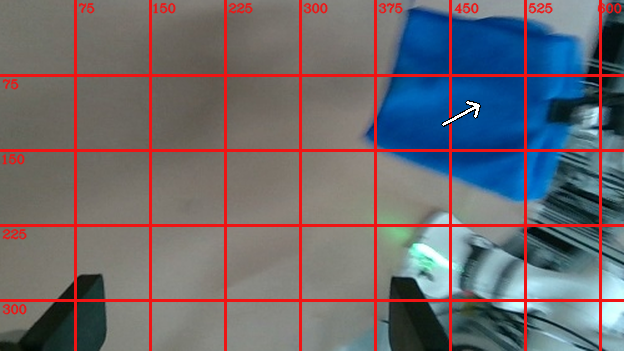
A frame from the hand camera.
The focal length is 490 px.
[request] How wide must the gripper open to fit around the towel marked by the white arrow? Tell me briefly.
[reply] My estimate is 160 millimetres.
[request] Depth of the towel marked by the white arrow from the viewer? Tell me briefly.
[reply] Close to 436 millimetres.
